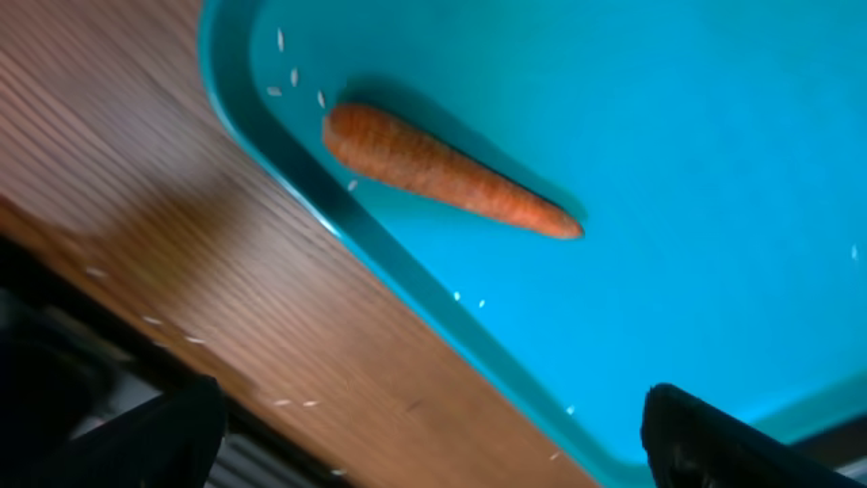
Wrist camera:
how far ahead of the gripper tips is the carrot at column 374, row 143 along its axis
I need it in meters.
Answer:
0.107 m
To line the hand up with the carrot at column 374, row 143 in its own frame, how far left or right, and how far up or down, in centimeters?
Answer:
Left by 2.4 cm and up by 3.1 cm
